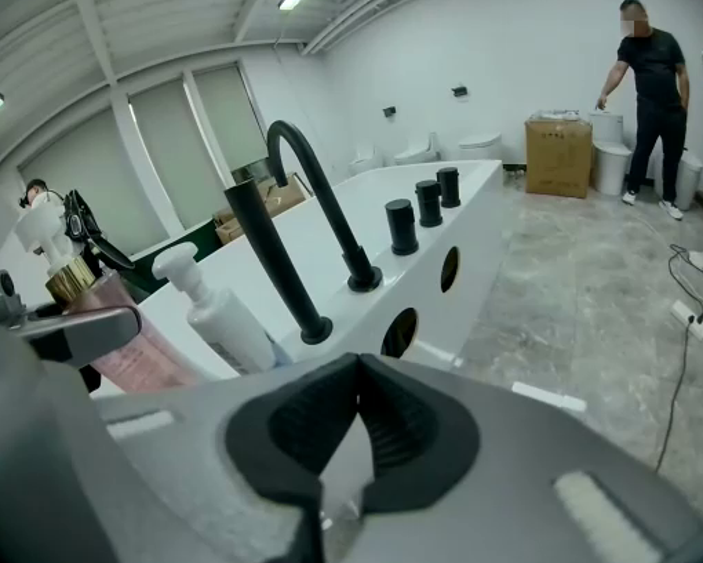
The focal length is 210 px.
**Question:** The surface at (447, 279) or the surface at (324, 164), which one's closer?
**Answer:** The surface at (447, 279).

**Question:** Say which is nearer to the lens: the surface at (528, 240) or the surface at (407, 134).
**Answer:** The surface at (528, 240).

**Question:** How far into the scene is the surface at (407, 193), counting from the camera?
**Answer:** 38.4 inches.

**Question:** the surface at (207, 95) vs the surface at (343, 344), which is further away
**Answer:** The surface at (207, 95).

